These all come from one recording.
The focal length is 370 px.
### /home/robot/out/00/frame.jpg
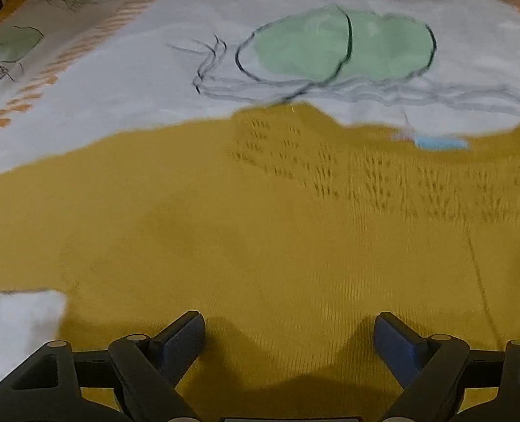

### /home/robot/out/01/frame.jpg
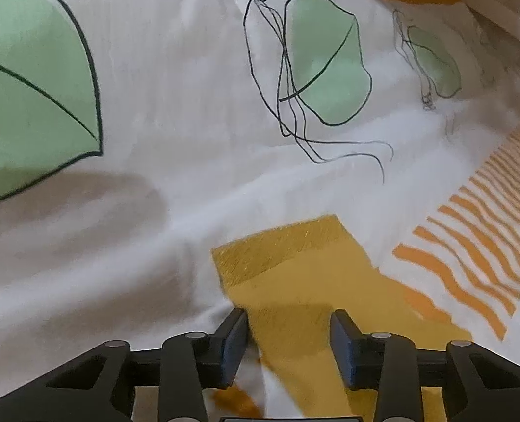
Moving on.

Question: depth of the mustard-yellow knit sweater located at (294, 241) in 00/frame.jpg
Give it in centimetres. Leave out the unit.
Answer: 17.7

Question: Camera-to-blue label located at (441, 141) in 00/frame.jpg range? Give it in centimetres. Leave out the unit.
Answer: 22.1

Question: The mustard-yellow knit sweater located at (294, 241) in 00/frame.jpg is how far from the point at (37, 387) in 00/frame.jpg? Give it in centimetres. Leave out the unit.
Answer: 13.1

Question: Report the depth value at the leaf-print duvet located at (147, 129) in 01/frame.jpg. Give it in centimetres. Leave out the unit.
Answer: 15.7

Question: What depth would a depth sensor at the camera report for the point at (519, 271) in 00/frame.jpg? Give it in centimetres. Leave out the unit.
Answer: 14.2

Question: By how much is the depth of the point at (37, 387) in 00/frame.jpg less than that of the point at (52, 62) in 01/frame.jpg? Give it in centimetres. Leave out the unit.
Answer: 4.9

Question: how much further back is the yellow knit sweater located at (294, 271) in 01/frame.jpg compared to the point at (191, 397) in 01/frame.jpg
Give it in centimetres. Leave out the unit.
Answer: 9.9

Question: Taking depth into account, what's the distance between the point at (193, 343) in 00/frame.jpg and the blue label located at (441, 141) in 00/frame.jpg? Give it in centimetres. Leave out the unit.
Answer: 19.8

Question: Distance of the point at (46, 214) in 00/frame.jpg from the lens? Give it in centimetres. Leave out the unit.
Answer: 22.2

